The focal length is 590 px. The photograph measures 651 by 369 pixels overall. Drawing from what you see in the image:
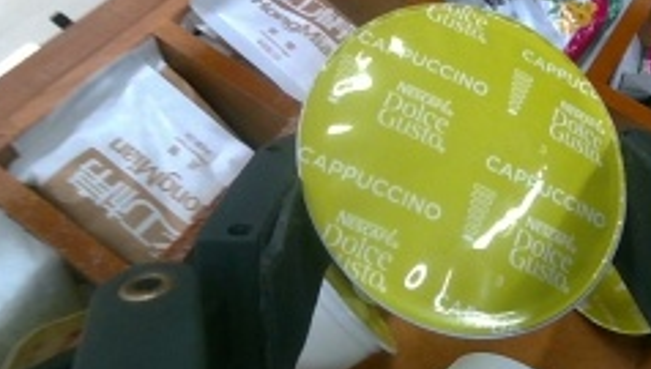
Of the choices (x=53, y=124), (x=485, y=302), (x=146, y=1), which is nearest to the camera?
(x=485, y=302)

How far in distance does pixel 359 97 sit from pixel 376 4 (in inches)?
5.14

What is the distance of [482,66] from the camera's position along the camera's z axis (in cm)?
8.9

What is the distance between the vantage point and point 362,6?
21.1 centimetres

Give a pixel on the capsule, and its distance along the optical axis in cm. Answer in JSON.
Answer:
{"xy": [460, 168], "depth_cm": 8.7}

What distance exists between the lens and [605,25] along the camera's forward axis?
202mm

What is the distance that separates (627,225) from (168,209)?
0.424 ft

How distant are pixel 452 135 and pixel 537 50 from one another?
0.020m

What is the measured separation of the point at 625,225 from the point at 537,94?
0.025 metres

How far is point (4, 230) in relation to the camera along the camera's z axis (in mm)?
169

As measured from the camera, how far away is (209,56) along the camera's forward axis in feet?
0.608

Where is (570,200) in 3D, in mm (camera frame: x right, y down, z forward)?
(37, 3, 86)

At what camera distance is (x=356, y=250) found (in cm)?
8.6

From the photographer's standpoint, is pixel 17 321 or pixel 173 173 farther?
pixel 173 173

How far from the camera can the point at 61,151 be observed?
0.584ft

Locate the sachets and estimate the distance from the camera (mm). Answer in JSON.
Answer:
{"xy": [135, 159], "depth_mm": 182}

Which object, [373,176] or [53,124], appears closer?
[373,176]

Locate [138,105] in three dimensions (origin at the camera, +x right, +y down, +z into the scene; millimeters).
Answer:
(-56, -24, 187)

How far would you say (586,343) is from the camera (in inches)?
7.35
